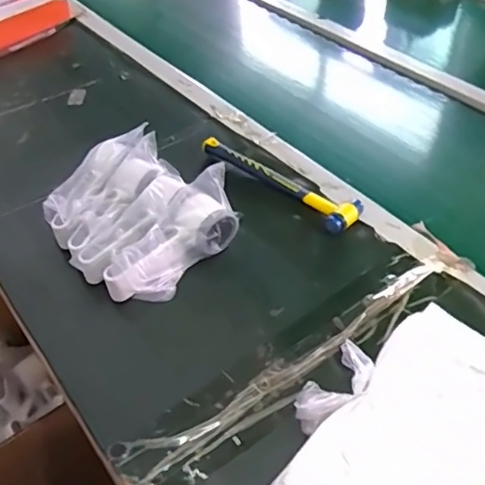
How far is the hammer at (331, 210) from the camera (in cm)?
74.2
